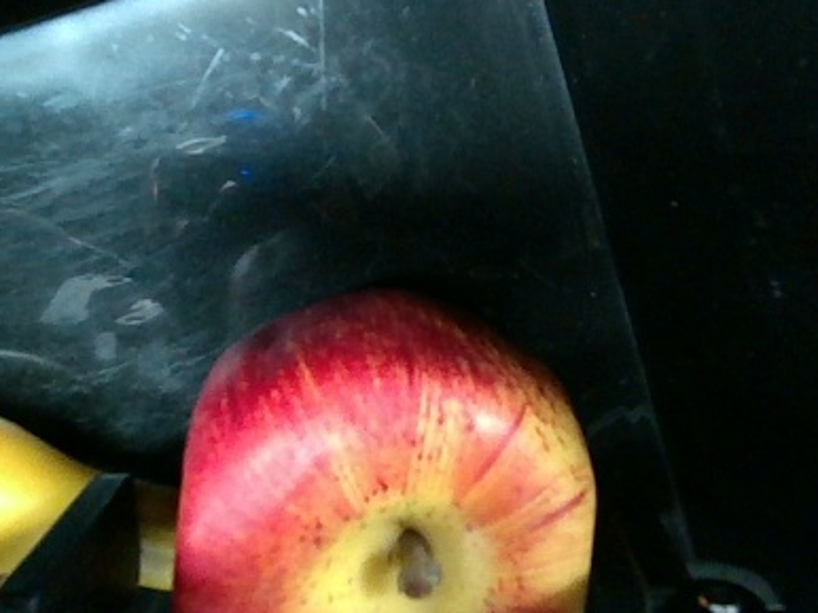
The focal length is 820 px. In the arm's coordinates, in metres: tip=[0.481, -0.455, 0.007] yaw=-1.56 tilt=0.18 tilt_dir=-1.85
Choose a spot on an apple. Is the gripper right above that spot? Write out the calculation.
Apple: pixel (388, 510)
Going straight down, the gripper lands at: (368, 496)
Error right in the picture ≈ -0.002 m
Error up in the picture ≈ 0.024 m
Picture right, in the arm's axes = (cos(yaw), sin(yaw)) = (cos(-1.56), sin(-1.56)) = (0.011, -1.000)
Picture up, in the arm's axes = (-sin(yaw), cos(yaw)) = (1.000, 0.011)
Move = error right × picture right + error up × picture up = -0.002 × (0.011, -1.000) + 0.024 × (1.000, 0.011) = (0.024, 0.002) m
Goal = tip + move = (0.481, -0.455) + (0.024, 0.002) = (0.505, -0.453) m
Length of the move = √(0.024² + 0.002²) = 0.024 m
Lined up (within 0.02 m)? 0.024 ≥ 0.02, so no
